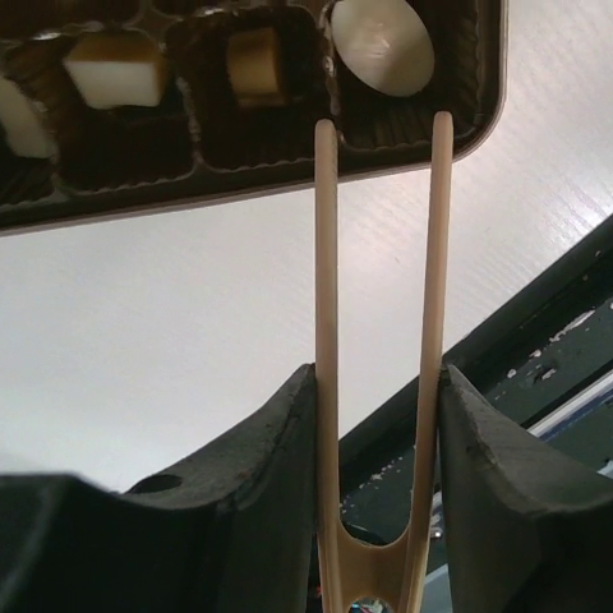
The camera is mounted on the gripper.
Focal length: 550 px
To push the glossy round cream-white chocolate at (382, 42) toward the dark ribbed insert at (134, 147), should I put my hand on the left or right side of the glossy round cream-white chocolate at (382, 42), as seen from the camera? Right
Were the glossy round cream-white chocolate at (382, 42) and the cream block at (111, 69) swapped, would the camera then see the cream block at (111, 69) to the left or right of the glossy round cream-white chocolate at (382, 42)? Right
